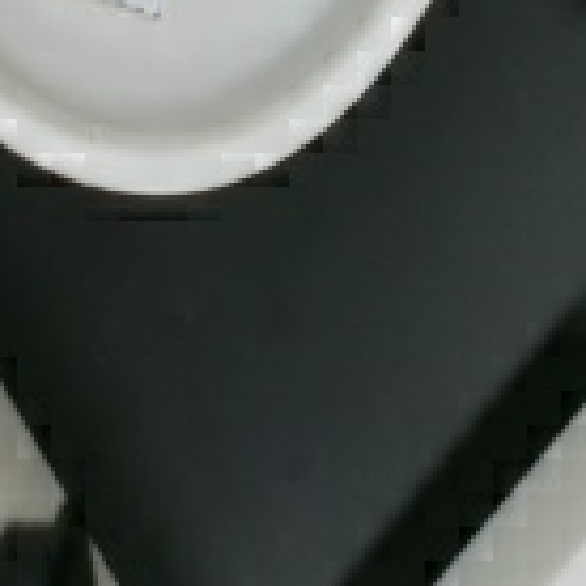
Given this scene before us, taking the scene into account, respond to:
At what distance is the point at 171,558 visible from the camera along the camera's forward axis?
0.220m

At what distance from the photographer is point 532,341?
0.670ft

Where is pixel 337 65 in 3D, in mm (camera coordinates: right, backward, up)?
(12, -171, 33)

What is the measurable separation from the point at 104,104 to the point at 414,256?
92mm

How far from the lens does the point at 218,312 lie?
0.668 feet

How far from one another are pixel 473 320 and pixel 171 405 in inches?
3.68

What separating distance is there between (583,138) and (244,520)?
0.123 metres

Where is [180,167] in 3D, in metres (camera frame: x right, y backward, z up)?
(-0.030, -0.178, 0.019)

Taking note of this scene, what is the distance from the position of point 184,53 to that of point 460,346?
96 mm

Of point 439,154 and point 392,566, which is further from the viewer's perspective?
point 392,566

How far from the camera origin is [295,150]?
0.635 ft

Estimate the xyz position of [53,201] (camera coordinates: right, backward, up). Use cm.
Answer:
(-6.9, -19.8, 1.5)

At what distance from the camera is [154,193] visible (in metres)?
0.181

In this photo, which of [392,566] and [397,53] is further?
[392,566]

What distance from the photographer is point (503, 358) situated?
205mm

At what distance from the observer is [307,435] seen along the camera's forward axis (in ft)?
0.692

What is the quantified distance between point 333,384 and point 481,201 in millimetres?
55

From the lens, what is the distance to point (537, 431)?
21.0 centimetres

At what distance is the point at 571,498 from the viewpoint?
194mm

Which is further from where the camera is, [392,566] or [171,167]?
[392,566]
